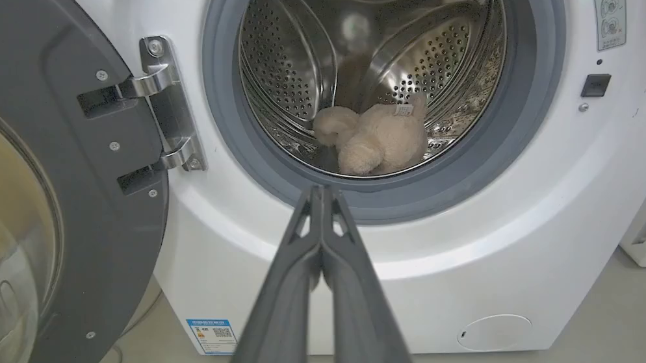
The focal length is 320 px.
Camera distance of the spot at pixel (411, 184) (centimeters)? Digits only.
41.8
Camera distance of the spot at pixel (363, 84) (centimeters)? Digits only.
59.9
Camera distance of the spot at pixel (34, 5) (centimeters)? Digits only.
19.9
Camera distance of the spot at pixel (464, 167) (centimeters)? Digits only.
37.4
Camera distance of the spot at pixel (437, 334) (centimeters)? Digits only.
50.2
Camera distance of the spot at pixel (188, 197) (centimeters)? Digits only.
37.2
